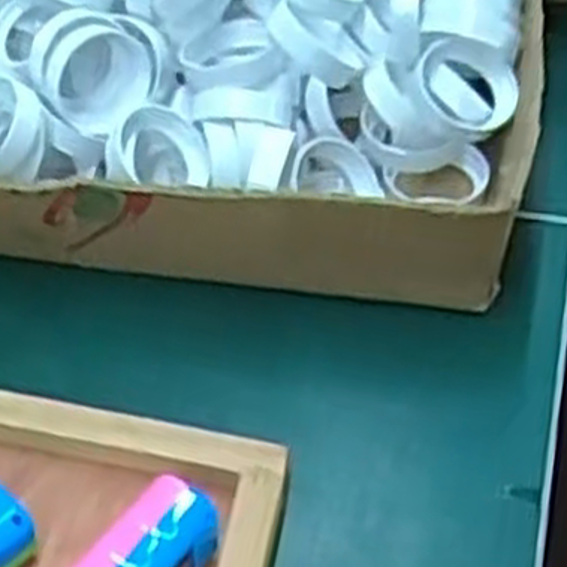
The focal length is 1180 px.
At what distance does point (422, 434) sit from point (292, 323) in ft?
0.286

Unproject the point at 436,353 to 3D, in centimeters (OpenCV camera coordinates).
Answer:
(7.3, 3.4, 59.1)

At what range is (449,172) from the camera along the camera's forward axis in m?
0.640

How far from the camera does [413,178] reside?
2.076ft

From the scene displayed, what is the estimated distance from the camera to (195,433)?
1.725 ft

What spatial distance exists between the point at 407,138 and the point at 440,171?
0.036m

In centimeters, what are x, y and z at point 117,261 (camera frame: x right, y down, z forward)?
(-8.6, -1.2, 60.8)

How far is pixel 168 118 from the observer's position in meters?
0.592

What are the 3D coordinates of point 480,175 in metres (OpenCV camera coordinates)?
(0.101, -0.056, 0.630)

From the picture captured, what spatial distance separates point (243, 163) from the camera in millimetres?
611

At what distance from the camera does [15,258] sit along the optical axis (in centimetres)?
62.1

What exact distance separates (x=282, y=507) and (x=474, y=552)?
83 mm

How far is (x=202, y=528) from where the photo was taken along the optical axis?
47.3cm

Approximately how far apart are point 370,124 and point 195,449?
0.691 ft

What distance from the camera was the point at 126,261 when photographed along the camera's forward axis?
606 mm

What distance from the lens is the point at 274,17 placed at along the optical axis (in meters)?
0.596

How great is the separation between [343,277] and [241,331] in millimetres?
58

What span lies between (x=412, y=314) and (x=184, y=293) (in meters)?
0.115
